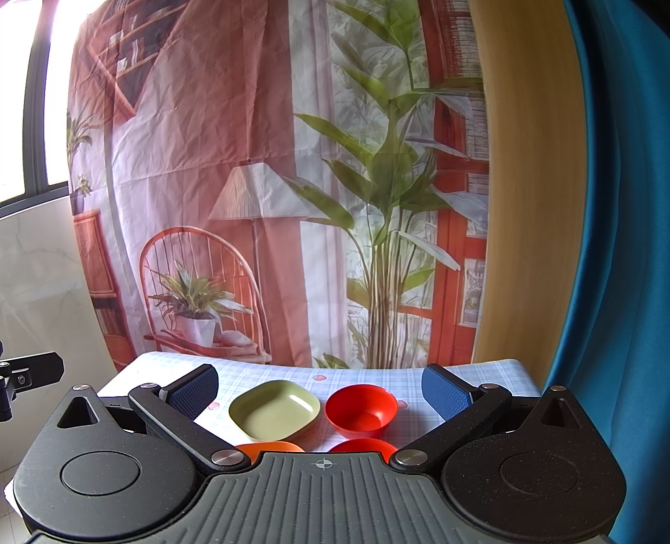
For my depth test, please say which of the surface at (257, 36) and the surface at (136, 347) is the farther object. the surface at (136, 347)
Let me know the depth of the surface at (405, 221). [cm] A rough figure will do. 61 centimetres
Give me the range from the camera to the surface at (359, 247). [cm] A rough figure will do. 66 centimetres
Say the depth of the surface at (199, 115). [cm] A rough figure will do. 62 centimetres
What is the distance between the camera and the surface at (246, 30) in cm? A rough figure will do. 52 centimetres
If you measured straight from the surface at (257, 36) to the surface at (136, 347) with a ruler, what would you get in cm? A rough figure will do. 103 centimetres
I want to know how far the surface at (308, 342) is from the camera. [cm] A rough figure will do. 78 centimetres
